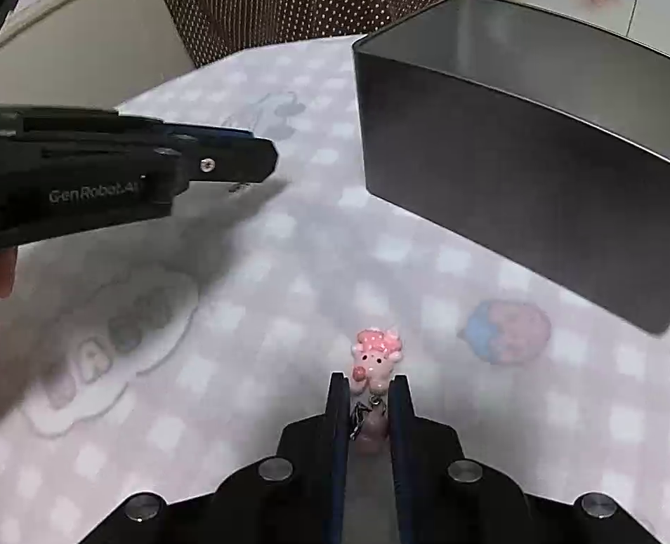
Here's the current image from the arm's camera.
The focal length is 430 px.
Check whether the distance from the camera to the pink pig charm is below 200 millimetres. Return a boolean.
Answer: True
Looking at this photo, would you say point 388,234 is nearer to the camera than point 595,490? Return a boolean.
Answer: False
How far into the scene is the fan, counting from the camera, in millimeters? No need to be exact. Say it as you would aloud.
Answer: Fan not visible.
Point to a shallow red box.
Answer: Not in frame.
